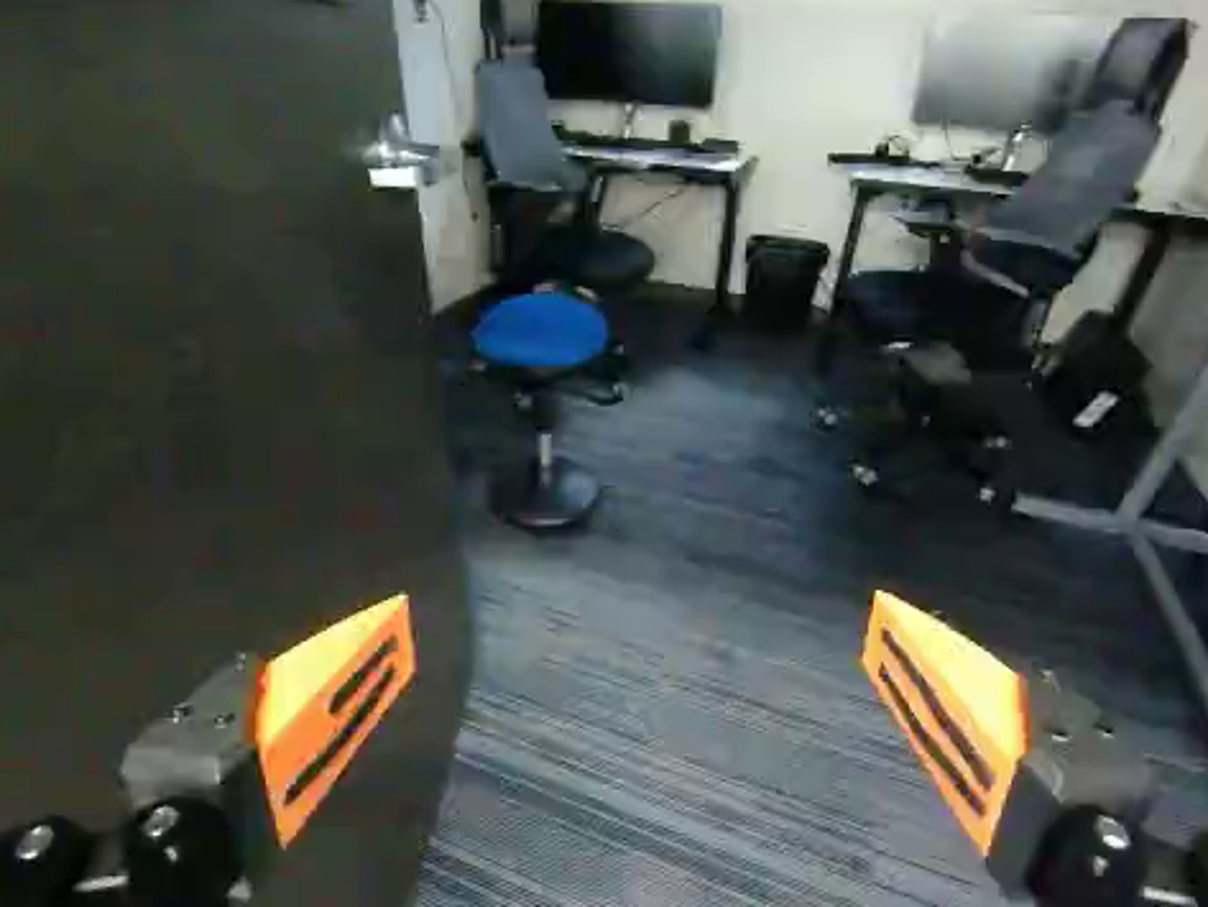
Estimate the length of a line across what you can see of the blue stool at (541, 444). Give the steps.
Actual size ≈ 60.7 cm
Endpoints: (541, 292), (541, 530)
Apparent size = 530 − 292 = 238 px
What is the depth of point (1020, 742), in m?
0.12
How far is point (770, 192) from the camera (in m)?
2.83
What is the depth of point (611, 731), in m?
1.21
